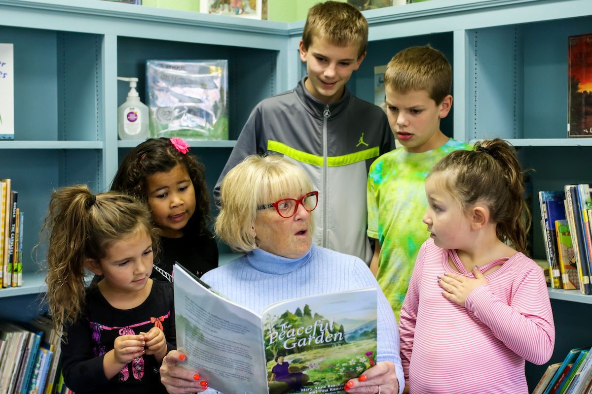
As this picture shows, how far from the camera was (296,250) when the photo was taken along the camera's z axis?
1.64 meters

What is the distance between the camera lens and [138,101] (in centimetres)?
254

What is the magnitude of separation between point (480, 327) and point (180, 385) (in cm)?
72

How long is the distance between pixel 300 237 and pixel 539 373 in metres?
1.28

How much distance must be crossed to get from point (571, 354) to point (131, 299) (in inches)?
54.4

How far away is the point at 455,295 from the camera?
157 centimetres

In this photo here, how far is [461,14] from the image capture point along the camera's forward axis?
215cm

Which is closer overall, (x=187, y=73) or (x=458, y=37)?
(x=458, y=37)

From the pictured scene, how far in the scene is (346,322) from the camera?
125 centimetres

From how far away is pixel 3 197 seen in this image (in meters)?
2.21

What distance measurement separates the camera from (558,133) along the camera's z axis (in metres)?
2.35

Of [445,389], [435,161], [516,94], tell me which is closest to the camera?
[445,389]

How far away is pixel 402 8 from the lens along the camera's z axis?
90.4 inches

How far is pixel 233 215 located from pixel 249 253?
116 mm

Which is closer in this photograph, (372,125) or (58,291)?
(58,291)

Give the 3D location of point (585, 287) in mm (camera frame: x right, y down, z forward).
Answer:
(874, 273, 1966)

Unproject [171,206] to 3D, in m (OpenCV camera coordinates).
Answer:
(-0.38, 0.03, 2.00)

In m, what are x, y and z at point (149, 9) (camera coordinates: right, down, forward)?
(-0.54, -0.69, 2.40)

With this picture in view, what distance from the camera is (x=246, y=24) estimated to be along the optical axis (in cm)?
267

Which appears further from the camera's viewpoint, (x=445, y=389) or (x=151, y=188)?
(x=151, y=188)

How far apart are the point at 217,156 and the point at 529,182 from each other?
1.41 m

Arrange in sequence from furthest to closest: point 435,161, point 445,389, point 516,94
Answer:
1. point 516,94
2. point 435,161
3. point 445,389

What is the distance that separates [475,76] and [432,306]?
92cm
